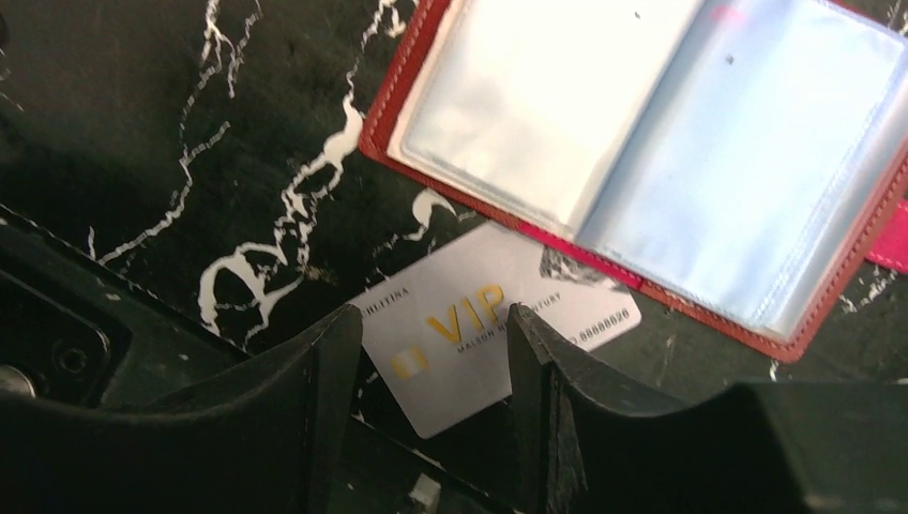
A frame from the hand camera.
> Give the coordinates of the pale credit card relative to where the fingertips meet when the gripper is closed, in centimetres, camera axes x right, y up, z backward.
0.2, 0.2, -0.5
